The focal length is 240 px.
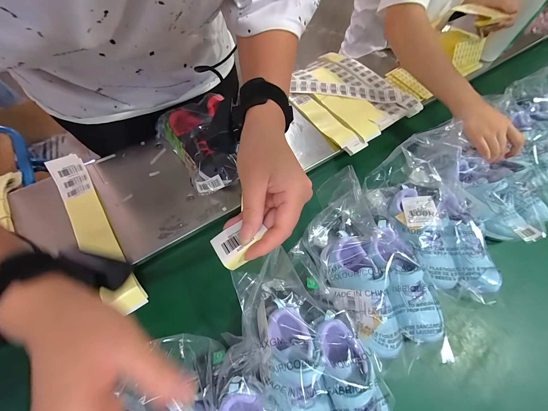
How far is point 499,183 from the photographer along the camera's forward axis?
1.466 feet

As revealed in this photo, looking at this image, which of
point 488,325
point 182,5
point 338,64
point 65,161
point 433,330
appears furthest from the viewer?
point 338,64

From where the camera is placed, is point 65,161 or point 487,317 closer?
point 487,317

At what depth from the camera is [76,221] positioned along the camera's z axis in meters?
0.407

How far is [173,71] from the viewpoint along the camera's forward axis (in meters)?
0.412

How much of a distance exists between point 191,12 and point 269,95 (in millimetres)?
125

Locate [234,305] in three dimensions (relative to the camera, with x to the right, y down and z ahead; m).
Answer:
(-0.066, 0.165, 0.394)

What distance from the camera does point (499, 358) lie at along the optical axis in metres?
0.373

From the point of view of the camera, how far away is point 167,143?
497 mm

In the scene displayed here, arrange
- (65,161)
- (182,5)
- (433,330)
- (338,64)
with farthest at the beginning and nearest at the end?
(338,64), (65,161), (433,330), (182,5)

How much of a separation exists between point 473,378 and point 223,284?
41.3 cm

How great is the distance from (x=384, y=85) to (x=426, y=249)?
46.9cm

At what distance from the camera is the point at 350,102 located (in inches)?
22.98

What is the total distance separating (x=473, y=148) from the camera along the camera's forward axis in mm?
493

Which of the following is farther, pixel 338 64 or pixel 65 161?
pixel 338 64

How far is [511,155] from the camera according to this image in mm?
495

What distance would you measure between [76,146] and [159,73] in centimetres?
118.1

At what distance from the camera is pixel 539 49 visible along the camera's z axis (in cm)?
89.0

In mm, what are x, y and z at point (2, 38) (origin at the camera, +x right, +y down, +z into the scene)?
(-220, -135, 194)

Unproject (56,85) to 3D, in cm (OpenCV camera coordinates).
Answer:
(-33.7, -18.6, 37.0)

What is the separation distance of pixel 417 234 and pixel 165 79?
500mm

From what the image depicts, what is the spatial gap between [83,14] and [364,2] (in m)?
0.760

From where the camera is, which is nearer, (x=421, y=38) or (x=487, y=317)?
(x=487, y=317)
